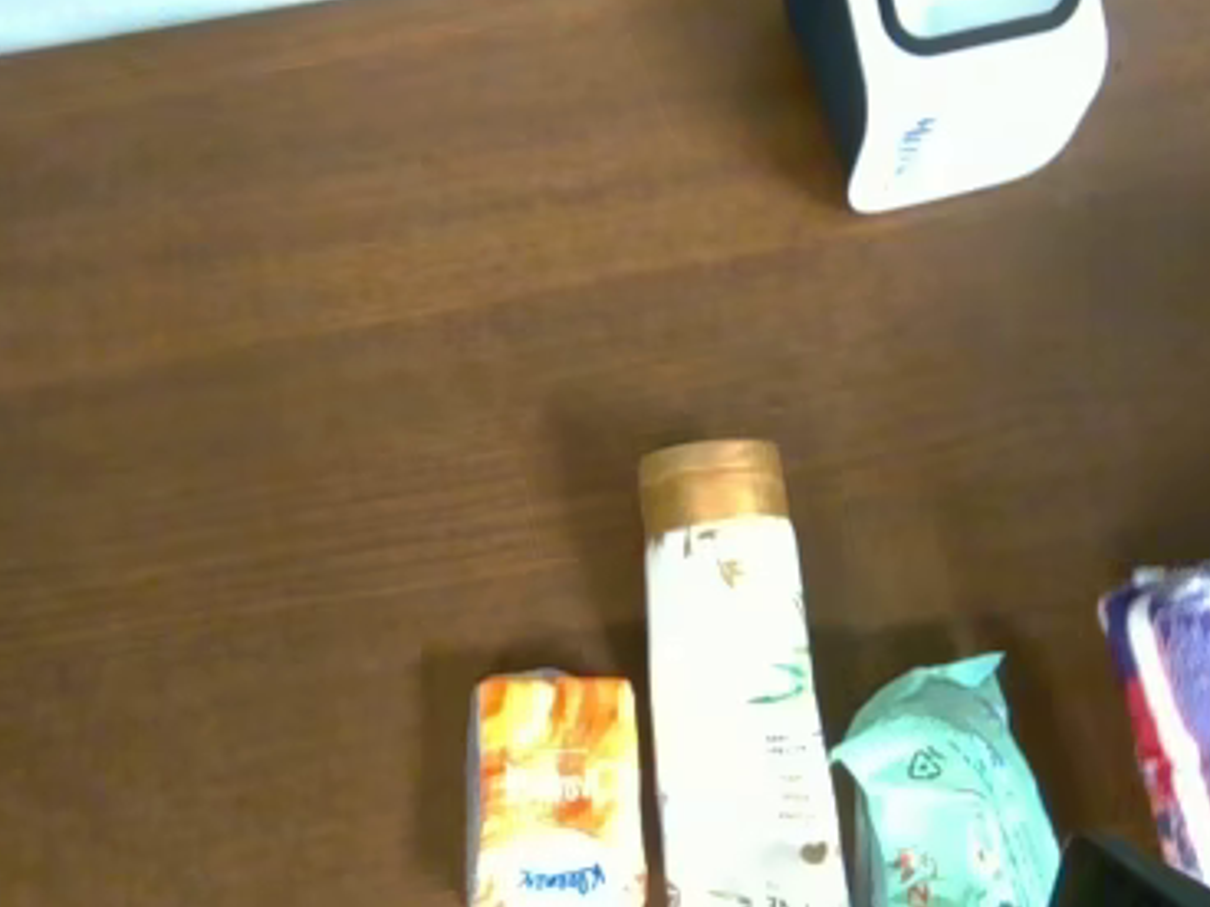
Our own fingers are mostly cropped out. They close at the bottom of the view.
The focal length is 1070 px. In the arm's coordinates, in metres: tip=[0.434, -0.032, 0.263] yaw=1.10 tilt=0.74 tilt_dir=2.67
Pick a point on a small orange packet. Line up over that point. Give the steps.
Small orange packet: pixel (560, 875)
Going straight down, the gripper lands at: (526, 856)
Gap right in the image ≈ 0.011 m
Gap up in the image ≈ -0.006 m
Image right, in the arm's axes = (cos(yaw), sin(yaw)) = (cos(1.10), sin(1.10)) = (0.454, 0.891)
Image up, in the arm's axes = (-sin(yaw), cos(yaw)) = (-0.891, 0.454)
Move = gap right · image right + gap up · image up = 0.011 · (0.454, 0.891) + (-0.006) · (-0.891, 0.454) = (0.010, 0.007) m
Target = tip + move = (0.434, -0.032) + (0.010, 0.007) = (0.444, -0.025) m
Distance to move = √(0.010² + 0.007²) = 0.012 m
Lined up already (within 0.02 m)? 0.012 < 0.02, so yes
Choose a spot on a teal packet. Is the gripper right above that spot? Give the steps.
Teal packet: pixel (955, 829)
Going straight down, the gripper lands at: (526, 856)
Gap right in the image ≈ 0.127 m
Gap up in the image ≈ 0.009 m
Image right, in the arm's axes = (cos(yaw), sin(yaw)) = (cos(1.10), sin(1.10)) = (0.454, 0.891)
Image up, in the arm's axes = (-sin(yaw), cos(yaw)) = (-0.891, 0.454)
Move = gap right · image right + gap up · image up = 0.127 · (0.454, 0.891) + 0.009 · (-0.891, 0.454) = (0.050, 0.117) m
Target = tip + move = (0.434, -0.032) + (0.050, 0.117) = (0.484, 0.085) m
Distance to move = √(0.050² + 0.117²) = 0.127 m
Lined up (within 0.02 m)? 0.127 ≥ 0.02, so no
